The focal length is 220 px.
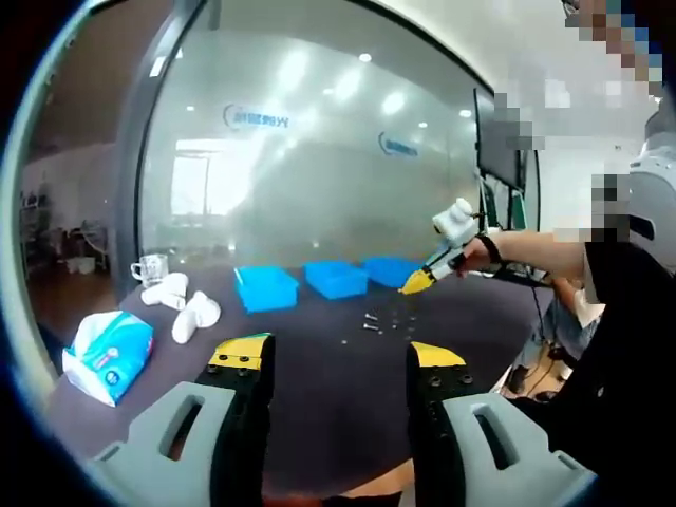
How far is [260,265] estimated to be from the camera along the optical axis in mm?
744

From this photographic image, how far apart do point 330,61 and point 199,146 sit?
0.642m

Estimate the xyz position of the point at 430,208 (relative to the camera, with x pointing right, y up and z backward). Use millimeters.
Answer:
(452, 203, -1106)

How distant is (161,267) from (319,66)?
3.038 ft

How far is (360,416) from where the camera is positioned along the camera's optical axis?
0.184m

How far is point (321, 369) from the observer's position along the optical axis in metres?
0.266

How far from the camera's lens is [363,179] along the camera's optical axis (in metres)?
0.887

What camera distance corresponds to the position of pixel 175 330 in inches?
9.92

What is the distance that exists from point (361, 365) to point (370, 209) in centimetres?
72.6

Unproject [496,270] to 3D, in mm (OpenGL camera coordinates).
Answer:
(636, -99, -774)

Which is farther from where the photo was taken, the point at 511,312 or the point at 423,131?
the point at 423,131

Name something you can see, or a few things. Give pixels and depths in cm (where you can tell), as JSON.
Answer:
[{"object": "tissue pack", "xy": [106, 354]}, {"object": "bins", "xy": [336, 279]}, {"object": "loose hardware", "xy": [372, 318], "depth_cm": 43.7}, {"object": "glass cup", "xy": [148, 269]}]

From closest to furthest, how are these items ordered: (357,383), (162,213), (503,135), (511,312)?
(357,383), (511,312), (162,213), (503,135)

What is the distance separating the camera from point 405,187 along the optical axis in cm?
99.8

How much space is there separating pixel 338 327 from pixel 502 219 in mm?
1515

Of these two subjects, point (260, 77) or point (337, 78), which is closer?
point (260, 77)

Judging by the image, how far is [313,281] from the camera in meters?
0.590

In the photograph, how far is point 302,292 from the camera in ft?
1.871
